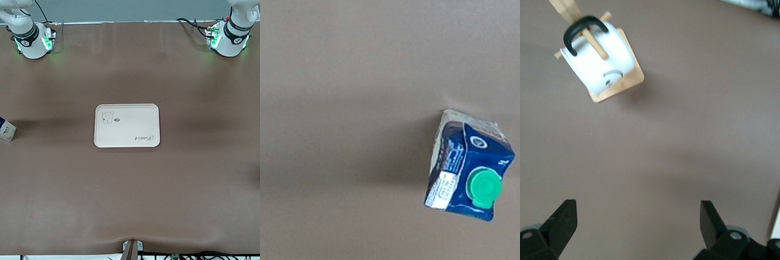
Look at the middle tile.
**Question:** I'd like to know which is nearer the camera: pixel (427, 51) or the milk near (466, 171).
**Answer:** milk near (466, 171)

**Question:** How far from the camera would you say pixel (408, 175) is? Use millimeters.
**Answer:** 625

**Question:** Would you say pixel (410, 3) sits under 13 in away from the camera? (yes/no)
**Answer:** no

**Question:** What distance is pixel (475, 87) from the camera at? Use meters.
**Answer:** 0.588

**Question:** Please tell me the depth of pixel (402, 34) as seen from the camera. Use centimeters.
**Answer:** 58.3

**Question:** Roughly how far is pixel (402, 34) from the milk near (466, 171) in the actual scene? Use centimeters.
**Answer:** 24.3

